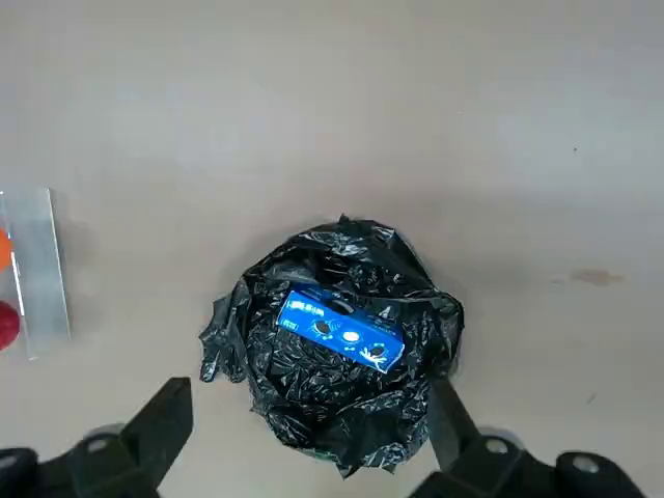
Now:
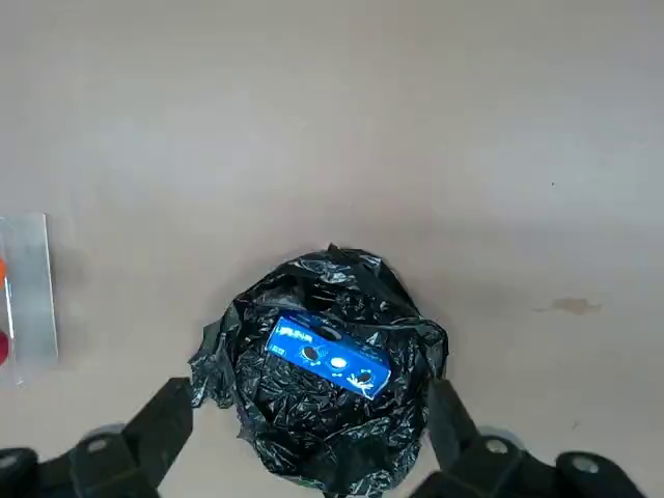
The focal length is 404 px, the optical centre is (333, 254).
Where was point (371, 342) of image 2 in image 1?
[384, 316]
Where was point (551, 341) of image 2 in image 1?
[569, 314]
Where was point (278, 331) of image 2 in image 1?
[289, 305]
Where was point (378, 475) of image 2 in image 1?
[391, 448]
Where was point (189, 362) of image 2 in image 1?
[200, 337]
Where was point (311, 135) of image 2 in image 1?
[320, 100]
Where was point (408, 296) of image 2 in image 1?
[422, 268]
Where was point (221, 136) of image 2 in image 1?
[226, 103]
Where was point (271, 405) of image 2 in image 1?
[283, 379]
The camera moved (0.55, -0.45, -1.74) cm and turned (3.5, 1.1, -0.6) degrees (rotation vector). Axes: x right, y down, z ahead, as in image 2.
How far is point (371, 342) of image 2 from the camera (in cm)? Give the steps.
In image 1: (384, 316)
Lens distortion: small
With the camera's turn undone = (384, 316) rotated by (-3.5, -1.1, 0.6) degrees = (376, 342)
Shift in x = 376 - 371 = 5 px, too small to triangulate
Depth by eye ~ 59.9 cm
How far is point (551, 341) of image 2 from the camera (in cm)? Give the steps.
In image 1: (569, 314)
Lens distortion: small
With the camera's turn undone = (569, 314) rotated by (-3.5, -1.1, 0.6) degrees = (560, 341)
Shift in x = 560 - 551 = 9 px, too small to triangulate
Depth by eye ~ 63.2 cm
